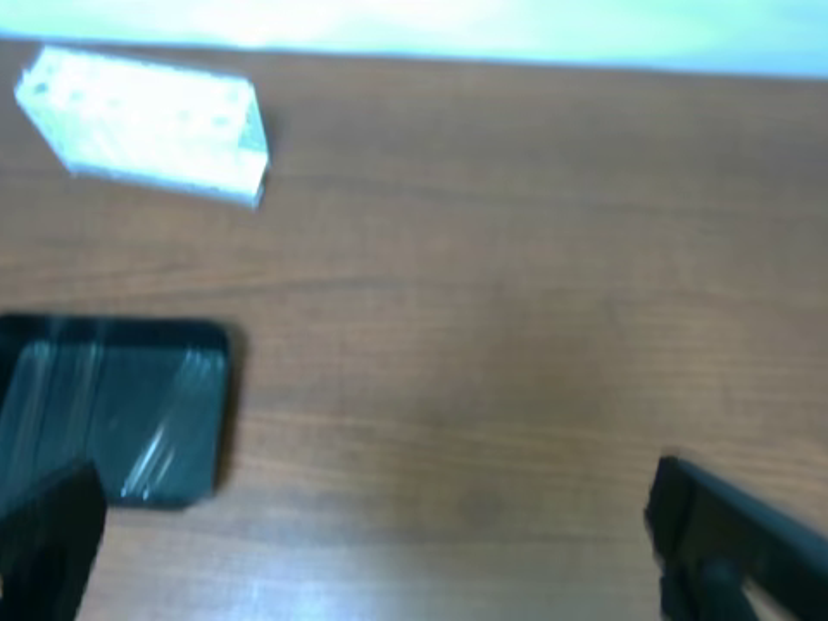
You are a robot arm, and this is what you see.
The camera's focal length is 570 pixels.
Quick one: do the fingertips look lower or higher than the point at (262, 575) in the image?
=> Higher.
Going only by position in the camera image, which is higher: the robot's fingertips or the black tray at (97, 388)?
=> The black tray at (97, 388).
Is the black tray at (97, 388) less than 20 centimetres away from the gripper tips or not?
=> No.
